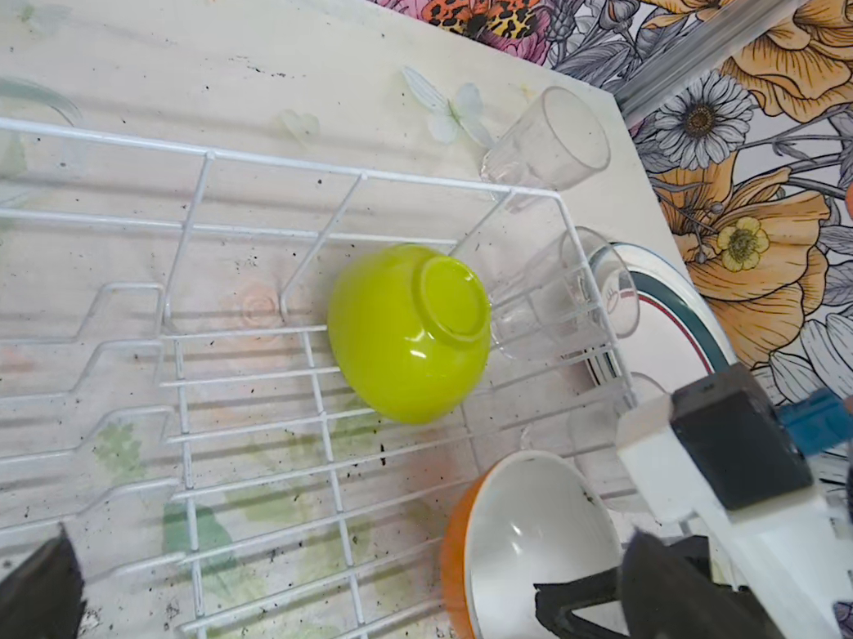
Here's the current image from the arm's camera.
Prompt: Where's the lime-green bowl at <409, 337> relative to the claw, left or right?
Response: right

Prompt: What is the forward (approach-axis) distance from the jaw tips to the lime-green bowl at <409, 337> (millimetres)?
Response: 196 mm

